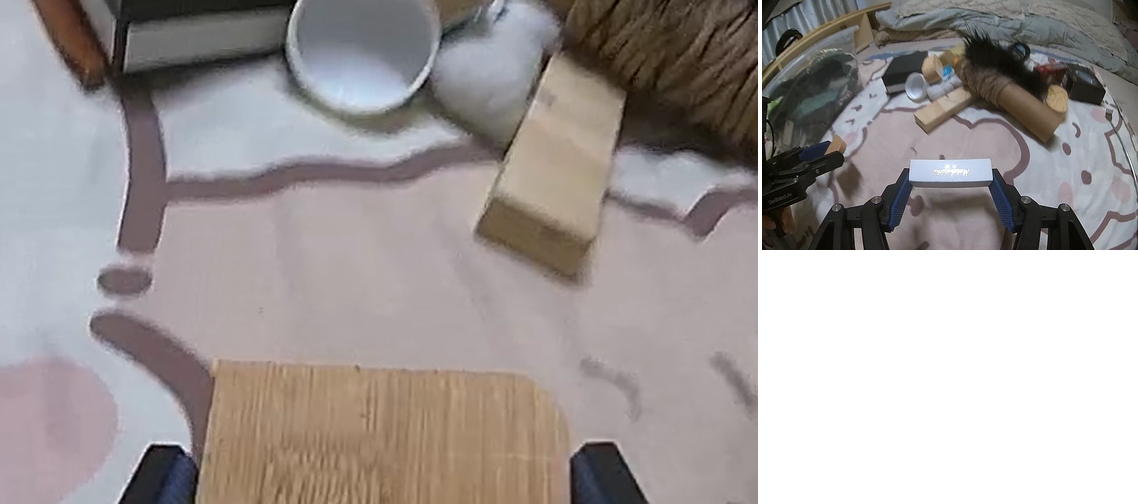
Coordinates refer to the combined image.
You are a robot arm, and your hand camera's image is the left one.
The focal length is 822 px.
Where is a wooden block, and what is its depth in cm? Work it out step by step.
Position in the image: (551, 170)
Endpoints: (511, 143), (609, 185)
Apparent span = √((609 − 511)² + (185 − 143)²) = 107 px
Actual span ≈ 3.5 cm
Distance from the camera = focal length × actual span ÷ apparent span = 822 × 3.5 ÷ 107 = 26.9 cm
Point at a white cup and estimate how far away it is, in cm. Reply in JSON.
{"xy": [363, 36], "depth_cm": 26.8}
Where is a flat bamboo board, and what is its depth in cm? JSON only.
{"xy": [383, 498], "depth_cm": 11.5}
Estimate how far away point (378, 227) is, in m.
0.240
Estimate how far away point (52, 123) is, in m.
0.250
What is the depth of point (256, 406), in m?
0.124
